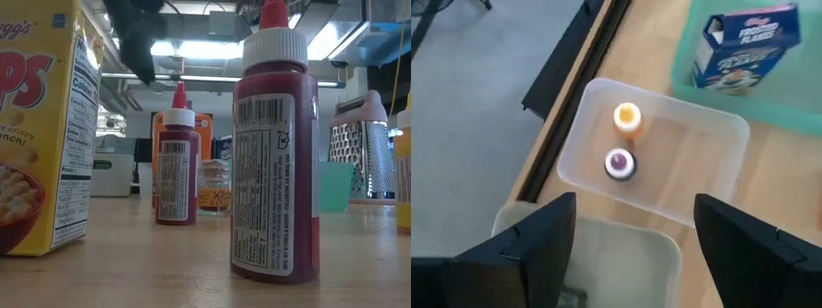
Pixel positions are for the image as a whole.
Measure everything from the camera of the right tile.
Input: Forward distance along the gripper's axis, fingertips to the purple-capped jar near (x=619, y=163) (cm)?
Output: 15.0
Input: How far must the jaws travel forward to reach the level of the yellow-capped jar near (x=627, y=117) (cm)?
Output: 16.9
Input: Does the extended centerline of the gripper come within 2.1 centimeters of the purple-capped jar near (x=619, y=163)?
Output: No.
